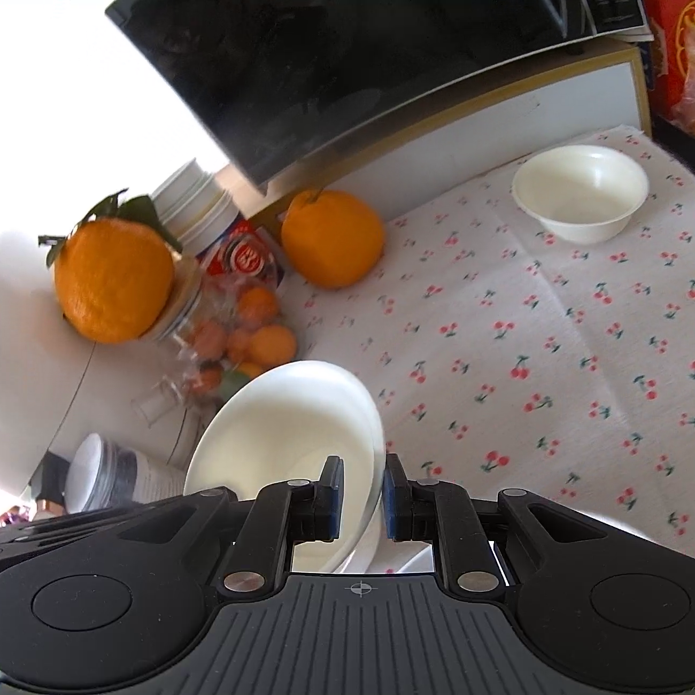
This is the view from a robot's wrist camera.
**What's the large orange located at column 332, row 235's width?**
9.5 cm

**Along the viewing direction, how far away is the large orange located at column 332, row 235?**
33.2 cm

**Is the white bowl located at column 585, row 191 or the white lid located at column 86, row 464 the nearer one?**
the white lid

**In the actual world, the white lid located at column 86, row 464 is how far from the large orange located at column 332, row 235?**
28.0 cm

